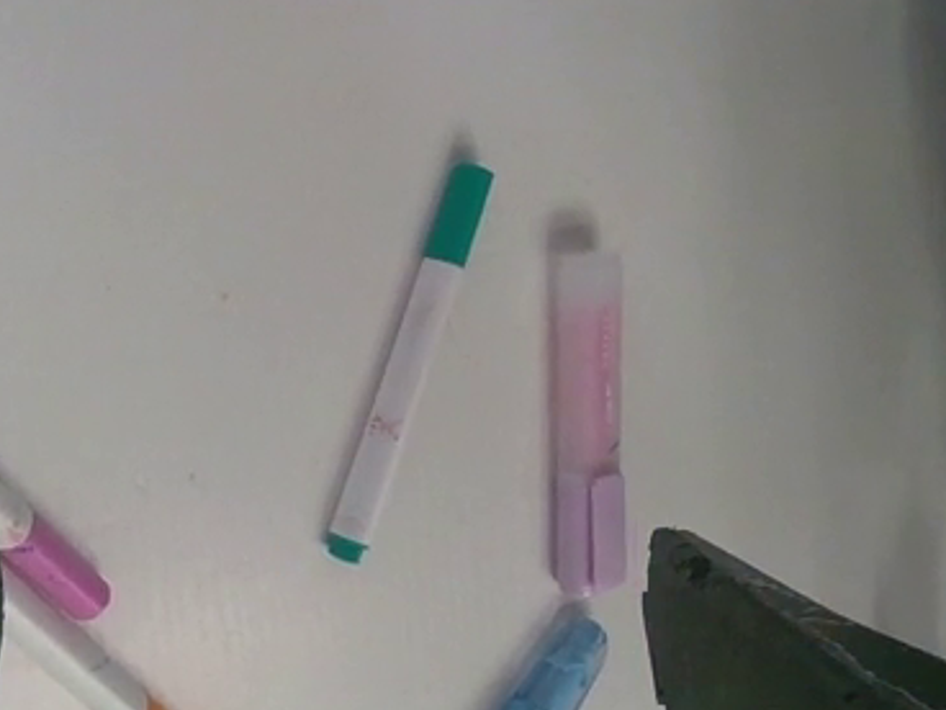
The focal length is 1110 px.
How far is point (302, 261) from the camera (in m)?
0.308
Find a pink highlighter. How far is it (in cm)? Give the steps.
Pixel: (587, 273)
Opposite edges: (586, 253), (590, 595)
Size in pixels = sqrt((590 - 586)^2 + (595 - 253)^2) = 342 px
Actual size ≈ 11.7 cm
Depth = focal length * actual size / size in pixels = 1110 * 11.7 / 342 = 38.0 cm
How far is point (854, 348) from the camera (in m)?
0.457
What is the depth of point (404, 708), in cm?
35.8
